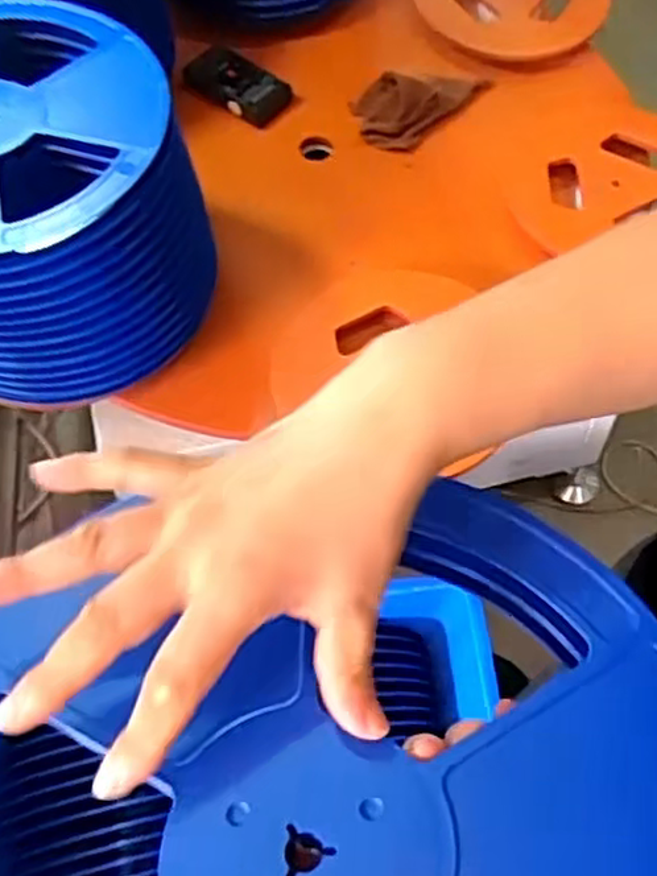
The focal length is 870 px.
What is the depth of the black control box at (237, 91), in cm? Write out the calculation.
Opposite edges: (193, 58), (283, 115)
Actual span ≈ 14.0 cm
Span in pixels = √((283 - 193)² + (115 - 58)²) = 107 px
Distance from the camera = focal length × actual span / span in pixels = 870 × 14.0 / 107 = 113.8 cm
